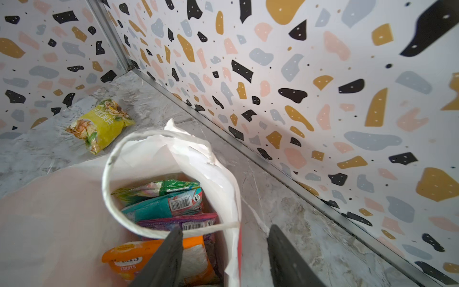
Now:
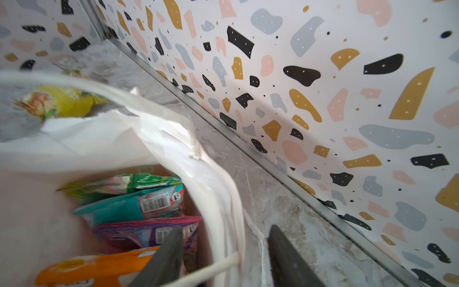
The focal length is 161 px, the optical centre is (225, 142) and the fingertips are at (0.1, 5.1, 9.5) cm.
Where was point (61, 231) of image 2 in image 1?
[113, 226]
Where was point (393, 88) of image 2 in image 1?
[362, 103]
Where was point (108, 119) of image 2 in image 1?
[152, 140]
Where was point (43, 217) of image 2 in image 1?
[102, 214]
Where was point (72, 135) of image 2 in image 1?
[129, 152]
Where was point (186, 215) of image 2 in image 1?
[204, 212]
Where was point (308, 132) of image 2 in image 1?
[305, 140]
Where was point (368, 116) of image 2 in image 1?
[349, 125]
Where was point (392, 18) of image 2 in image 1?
[351, 55]
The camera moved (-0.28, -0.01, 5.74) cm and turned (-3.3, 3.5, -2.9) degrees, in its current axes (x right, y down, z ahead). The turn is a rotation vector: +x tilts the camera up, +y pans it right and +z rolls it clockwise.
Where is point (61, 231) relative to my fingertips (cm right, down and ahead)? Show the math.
Match in image 1: (113, 226)
Lens distortion: small
Without the rotation = (113, 226) rotated by (3.3, -3.5, 2.9) degrees = (97, 212)
Disparity in x = 97 - 61 = 36 px
Pixels from centre = 97 - 225 = -128 px
Depth = (focal length × move right - pixels from centre × move ahead) / disparity = (161 × (-0.28) - (-128) × 5.74) / 36 = (-45.08 - (-734.72)) / 36 = 689.64 / 36 = 19.2 cm
Right of the camera ≈ -19.7 cm
Down from the camera ≈ 9.9 cm
From the fingertips = (right, down, depth) - fingertips = (-19.7, 9.9, 19.2) - (0.1, 5.1, 9.5) = (-19.8, 4.8, 9.7) cm
Between the fingers? no
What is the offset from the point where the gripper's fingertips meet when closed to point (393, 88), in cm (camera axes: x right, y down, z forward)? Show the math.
Match in image 1: (362, 103)
Lens distortion: small
Without the rotation = (362, 103) rotated by (3.3, -3.5, 2.9) degrees = (350, 102)
Disparity in x = 350 - 393 = -43 px
Pixels from centre = 350 - 225 = 125 px
Depth = (focal length × move right - pixels from centre × move ahead) / disparity = (161 × (-0.28) - 125 × 5.74) / (-43) = (-45.08 - 717.5) / (-43) = -762.58 / (-43) = 17.7 cm
Right of the camera ≈ 18.5 cm
Down from the camera ≈ -5.6 cm
From the fingertips = (right, down, depth) - fingertips = (18.5, -5.6, 17.7) - (0.1, 5.1, 9.5) = (18.4, -10.7, 8.2) cm
Between the fingers? no
